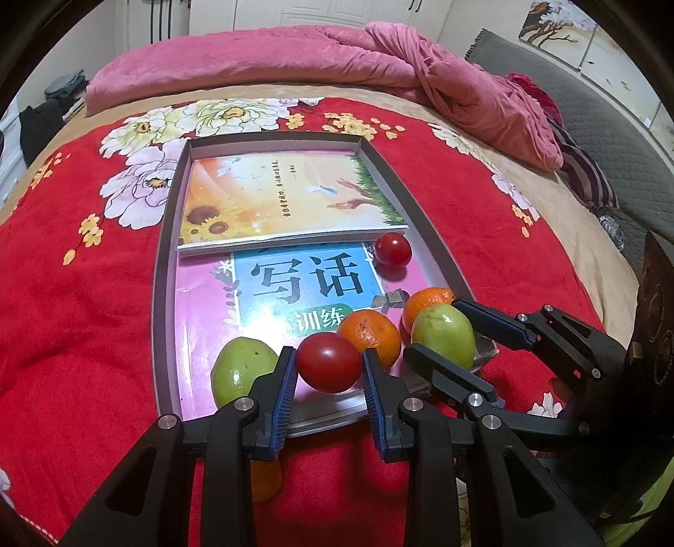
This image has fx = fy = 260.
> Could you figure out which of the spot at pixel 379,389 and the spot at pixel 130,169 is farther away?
spot at pixel 130,169
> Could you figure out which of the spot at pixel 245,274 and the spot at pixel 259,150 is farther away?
spot at pixel 259,150
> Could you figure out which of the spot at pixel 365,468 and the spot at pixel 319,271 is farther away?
spot at pixel 319,271
